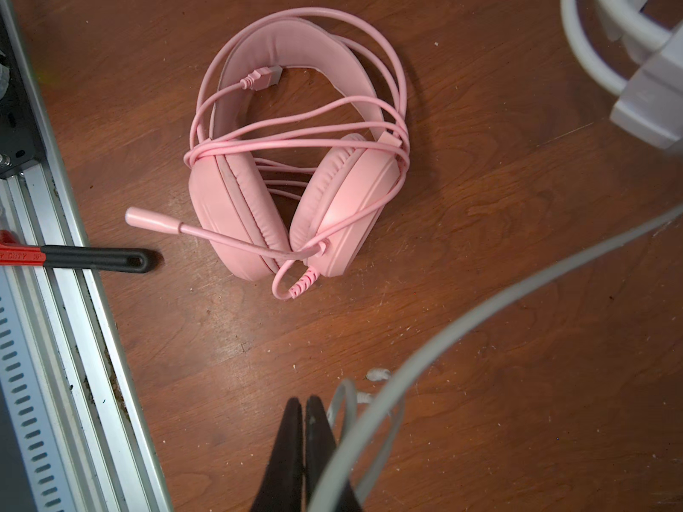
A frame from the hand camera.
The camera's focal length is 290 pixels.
The camera sees point (192, 481) at a depth of 10.5 inches.
The real-world distance between point (200, 48) and point (411, 394) is approximately 15.0 inches.
Point (411, 394) has a depth from the camera of 11.0 inches.
The scene depth at point (103, 333) is 10.4 inches.
Point (200, 48) has a depth from the camera of 10.8 inches.
The z-distance from the camera to point (24, 327) is 10.1 inches.
